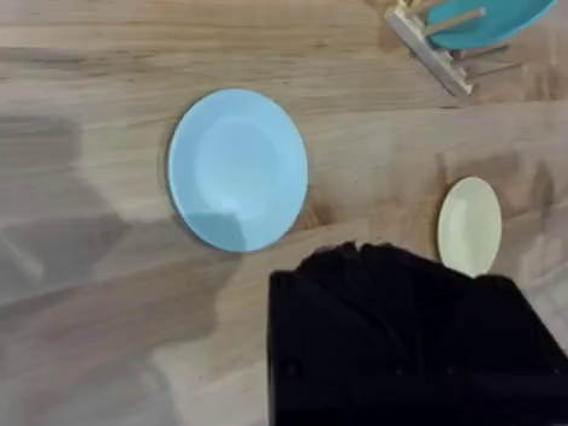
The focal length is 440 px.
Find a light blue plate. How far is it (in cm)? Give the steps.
Location: (238, 155)
Endpoints: (238, 89), (238, 250)
Apparent span = 250 - 89 = 161 px
True span ≈ 11.4 cm
Distance from the camera = focal length × true span / apparent span = 440 × 11.4 / 161 = 31.2 cm
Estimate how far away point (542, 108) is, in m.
0.56
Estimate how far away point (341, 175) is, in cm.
37.6
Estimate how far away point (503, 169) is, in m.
0.51
